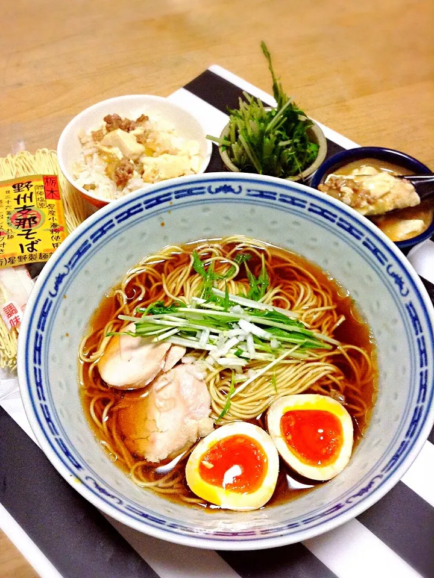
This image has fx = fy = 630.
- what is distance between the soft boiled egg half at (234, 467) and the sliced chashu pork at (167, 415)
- About 47 millimetres.
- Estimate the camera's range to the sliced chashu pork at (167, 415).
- About 344 millimetres.
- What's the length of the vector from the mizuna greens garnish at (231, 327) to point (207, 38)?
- About 314 millimetres.
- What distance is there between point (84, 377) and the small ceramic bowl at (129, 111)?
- About 209 millimetres.
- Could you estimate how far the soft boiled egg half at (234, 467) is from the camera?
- About 321 millimetres.
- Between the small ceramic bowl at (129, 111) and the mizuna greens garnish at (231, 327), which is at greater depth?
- The small ceramic bowl.
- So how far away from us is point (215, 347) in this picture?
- About 353 millimetres.
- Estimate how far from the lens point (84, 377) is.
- About 349 millimetres.
